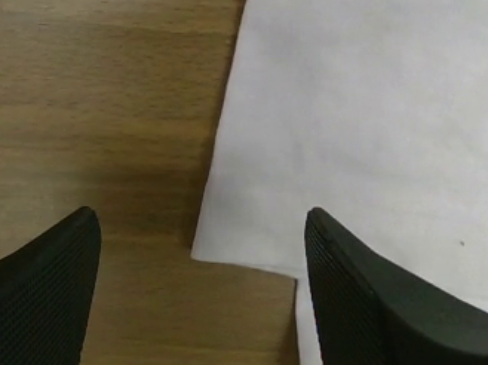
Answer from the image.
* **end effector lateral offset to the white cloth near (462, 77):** 8.2 centimetres to the right
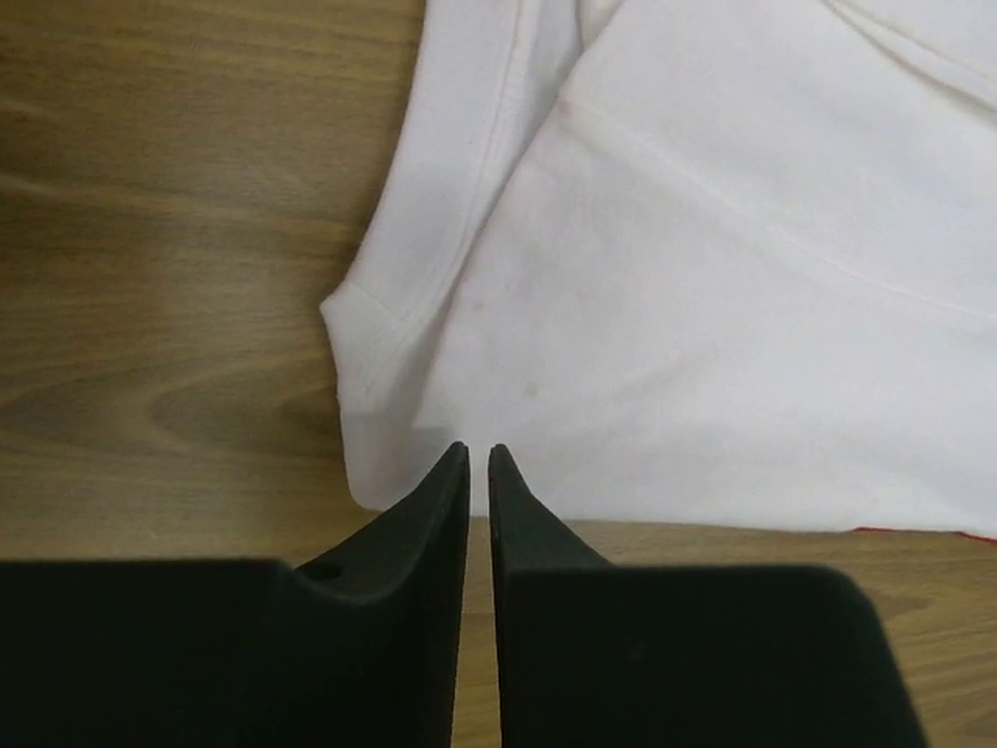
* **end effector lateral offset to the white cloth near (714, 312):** 7.0 centimetres to the right
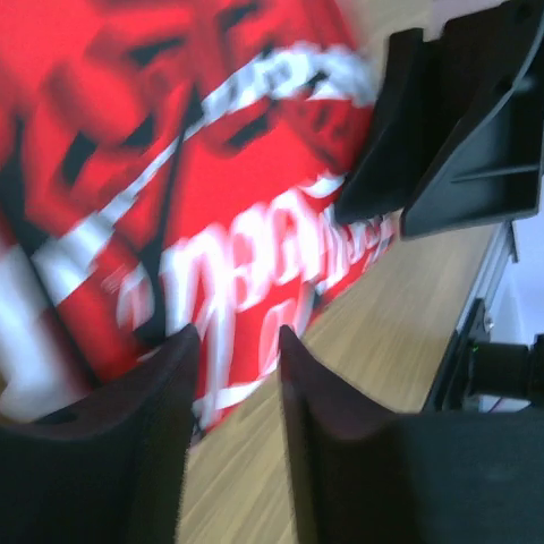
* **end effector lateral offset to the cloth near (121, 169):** 3.8 centimetres to the left
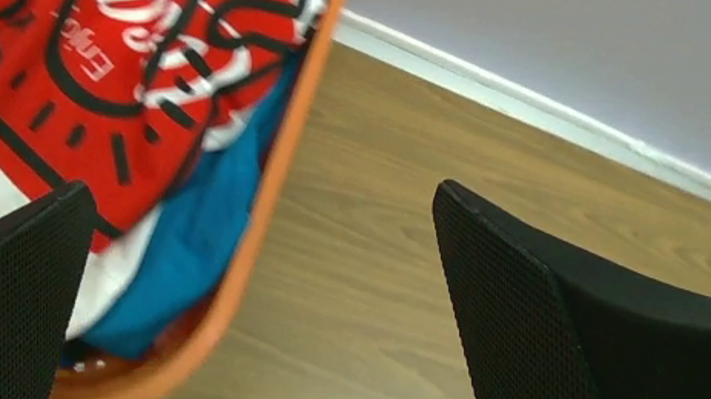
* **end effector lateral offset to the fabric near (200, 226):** 3.3 centimetres to the left
